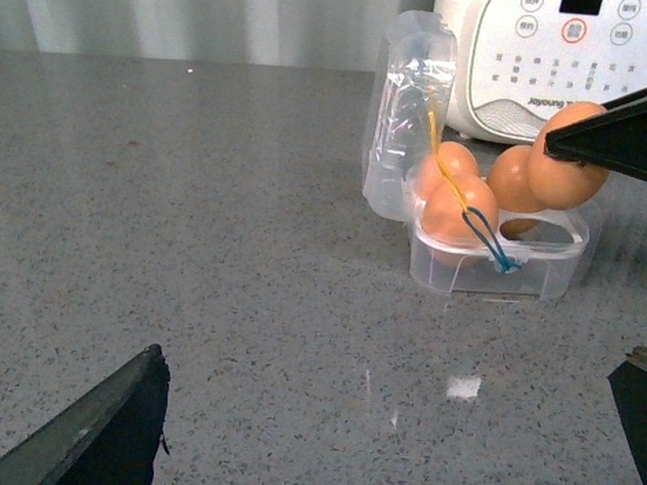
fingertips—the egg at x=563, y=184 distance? The gap is 229 millimeters.
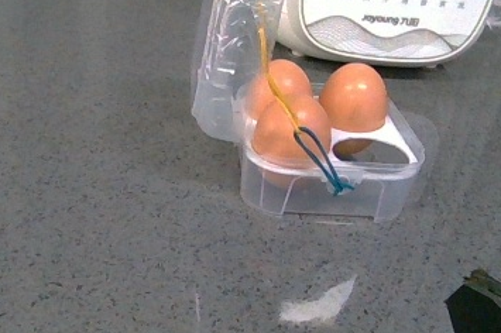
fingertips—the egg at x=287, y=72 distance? The gap is 256 millimeters.
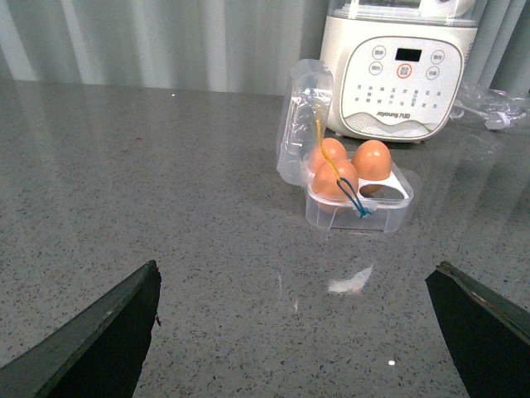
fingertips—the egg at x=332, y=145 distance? The gap is 257 millimeters.
